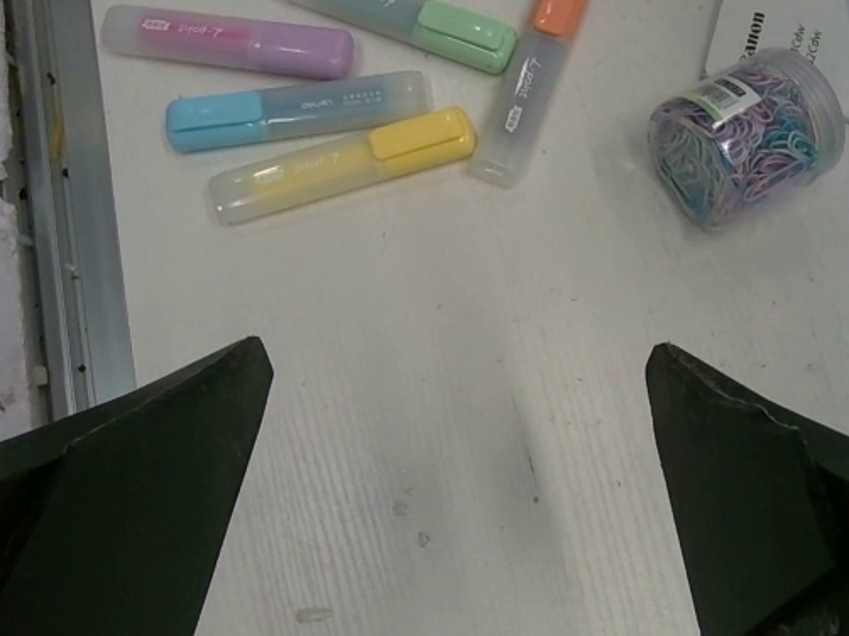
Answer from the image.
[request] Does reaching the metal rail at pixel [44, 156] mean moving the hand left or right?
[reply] left
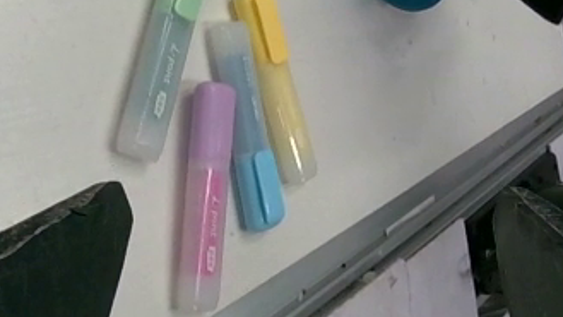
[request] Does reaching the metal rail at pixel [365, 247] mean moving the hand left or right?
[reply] right
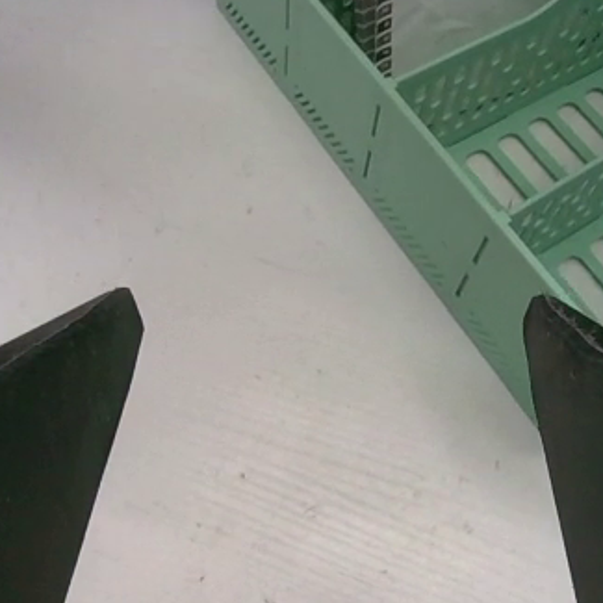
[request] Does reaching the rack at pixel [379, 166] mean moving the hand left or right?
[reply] right
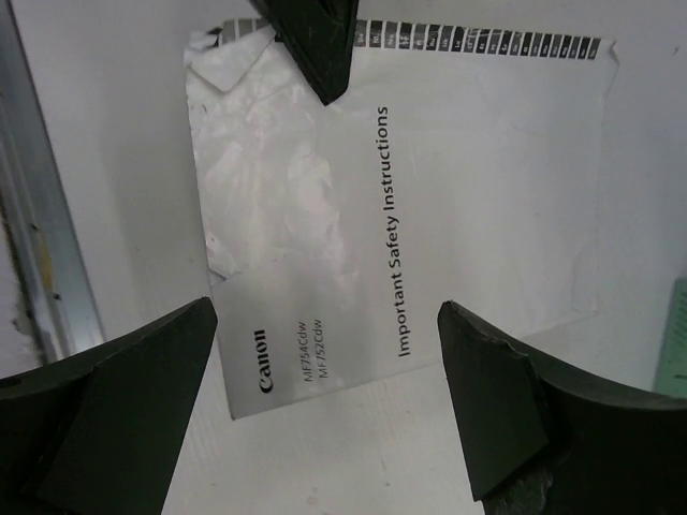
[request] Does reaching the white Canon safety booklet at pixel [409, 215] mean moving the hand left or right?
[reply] right
